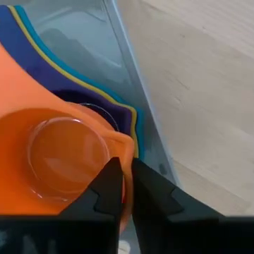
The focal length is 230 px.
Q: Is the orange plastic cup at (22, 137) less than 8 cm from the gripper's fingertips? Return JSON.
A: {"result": true}
